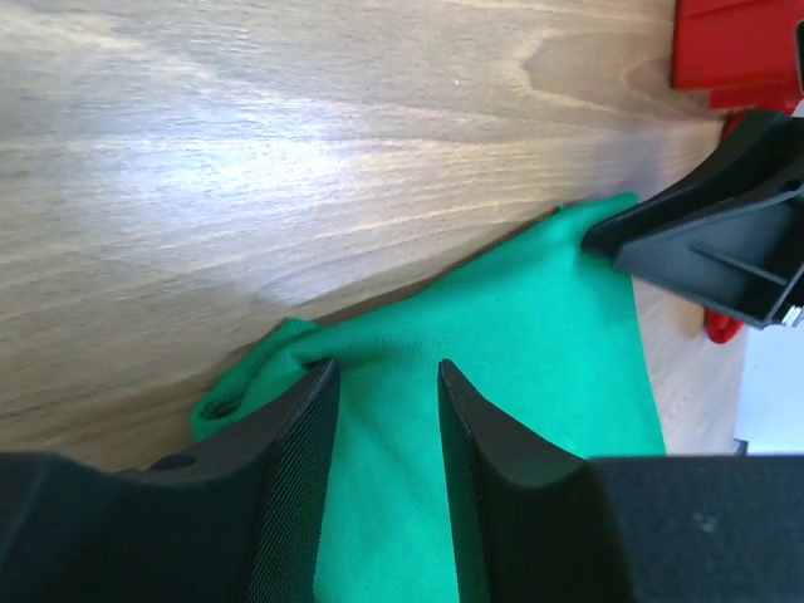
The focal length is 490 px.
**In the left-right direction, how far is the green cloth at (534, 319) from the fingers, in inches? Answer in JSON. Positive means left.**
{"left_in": -2.5}

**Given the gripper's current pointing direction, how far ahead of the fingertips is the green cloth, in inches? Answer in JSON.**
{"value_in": 2.1}

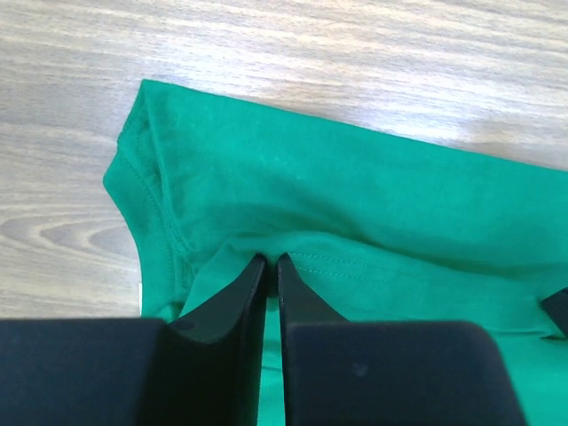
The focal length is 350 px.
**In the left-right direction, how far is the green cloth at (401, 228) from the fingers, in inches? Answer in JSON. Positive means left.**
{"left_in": -2.9}

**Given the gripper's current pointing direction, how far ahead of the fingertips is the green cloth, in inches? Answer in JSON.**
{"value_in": 1.7}

